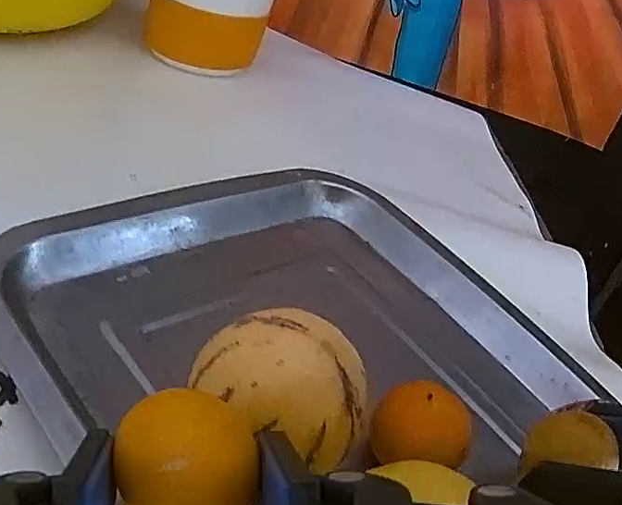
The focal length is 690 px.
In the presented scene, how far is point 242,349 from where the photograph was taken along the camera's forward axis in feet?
0.595

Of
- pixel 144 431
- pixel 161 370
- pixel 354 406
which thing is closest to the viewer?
pixel 144 431

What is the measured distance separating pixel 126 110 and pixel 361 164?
138mm

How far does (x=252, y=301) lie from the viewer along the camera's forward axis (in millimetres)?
264

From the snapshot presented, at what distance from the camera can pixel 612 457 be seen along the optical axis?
0.505ft

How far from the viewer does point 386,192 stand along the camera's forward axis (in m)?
0.380

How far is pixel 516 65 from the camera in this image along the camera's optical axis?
841 mm

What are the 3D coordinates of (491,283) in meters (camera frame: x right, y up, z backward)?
(0.091, -0.015, -0.335)

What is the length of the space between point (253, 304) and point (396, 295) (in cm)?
7.0

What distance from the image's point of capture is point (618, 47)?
83.4cm

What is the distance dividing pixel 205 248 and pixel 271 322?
10.1cm

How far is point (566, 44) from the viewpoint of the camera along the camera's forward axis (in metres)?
0.828

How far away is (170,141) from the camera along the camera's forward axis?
0.346 meters

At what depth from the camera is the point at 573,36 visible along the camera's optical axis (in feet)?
2.697

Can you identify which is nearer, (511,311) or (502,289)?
(511,311)

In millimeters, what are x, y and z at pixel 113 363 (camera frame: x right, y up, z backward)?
(-64, -36, -215)

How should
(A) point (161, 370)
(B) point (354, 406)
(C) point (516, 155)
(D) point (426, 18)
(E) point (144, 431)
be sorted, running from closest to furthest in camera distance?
(E) point (144, 431), (B) point (354, 406), (A) point (161, 370), (D) point (426, 18), (C) point (516, 155)

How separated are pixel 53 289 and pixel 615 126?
2.901 feet

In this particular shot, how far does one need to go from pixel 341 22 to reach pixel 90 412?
26.95 inches

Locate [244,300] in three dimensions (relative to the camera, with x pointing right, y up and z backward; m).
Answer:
(-0.025, -0.018, -0.262)

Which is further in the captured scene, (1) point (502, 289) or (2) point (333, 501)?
(1) point (502, 289)

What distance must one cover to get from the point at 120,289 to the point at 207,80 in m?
0.220
